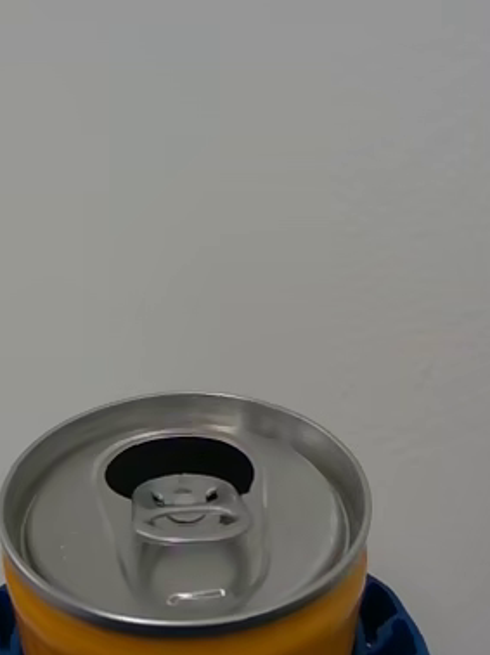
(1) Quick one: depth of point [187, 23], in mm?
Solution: Point [187, 23] is at a depth of 202 mm.
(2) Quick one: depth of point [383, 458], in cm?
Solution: Along the camera's viewing axis, point [383, 458] is 21.3 cm out.
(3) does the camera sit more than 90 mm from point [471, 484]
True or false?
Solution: True.
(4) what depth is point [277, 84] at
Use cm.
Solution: From the lens, point [277, 84] is about 19.7 cm away.
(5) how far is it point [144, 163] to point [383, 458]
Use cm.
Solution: The distance from point [144, 163] to point [383, 458] is 11.9 cm.
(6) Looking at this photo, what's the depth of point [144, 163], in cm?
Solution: Along the camera's viewing axis, point [144, 163] is 21.5 cm out.
